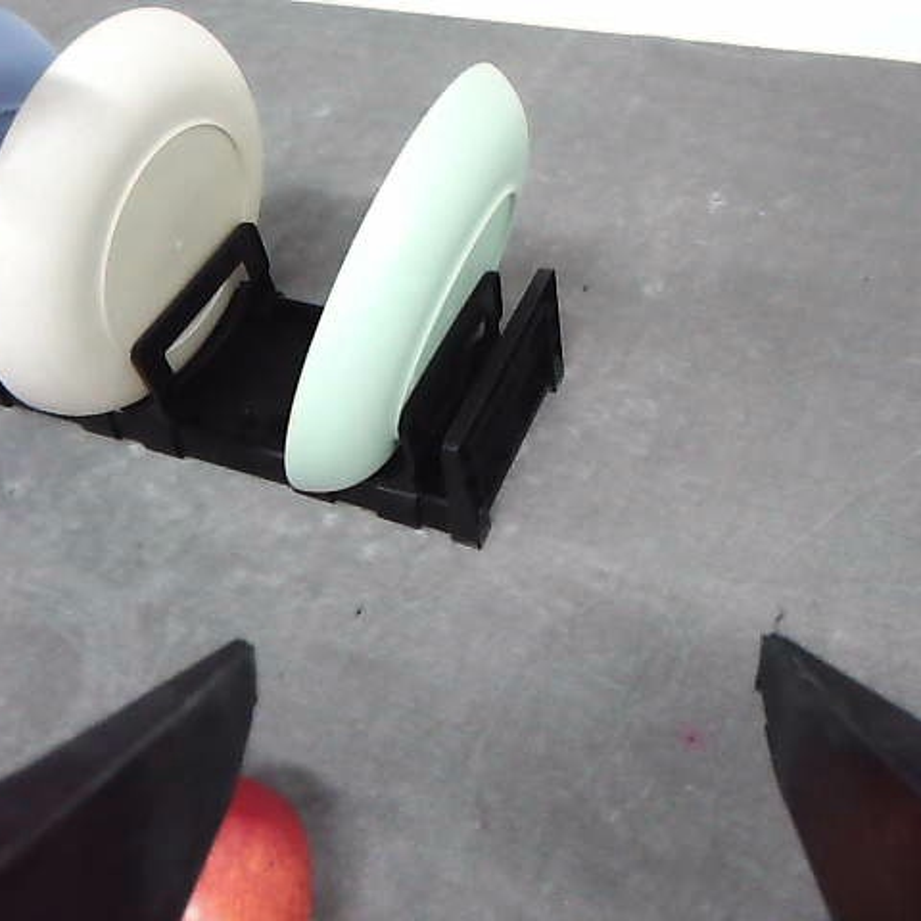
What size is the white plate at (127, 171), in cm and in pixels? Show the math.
Physical span ≈ 18.3 cm
Edge pixels: (2, 378), (216, 39)
Apparent span = √((216 - 2)² + (378 - 39)²) = 401 px
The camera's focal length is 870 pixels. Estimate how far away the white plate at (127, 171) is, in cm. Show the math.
Depth = focal length · physical span / apparent span = 870 · 18.3 / 401 = 39.7 cm
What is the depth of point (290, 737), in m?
0.375
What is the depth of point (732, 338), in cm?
48.9
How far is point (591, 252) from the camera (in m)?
0.543
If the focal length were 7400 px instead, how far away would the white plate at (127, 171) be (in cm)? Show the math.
Depth = focal length · physical span / apparent span = 7400 · 18.3 / 401 = 337.7 cm
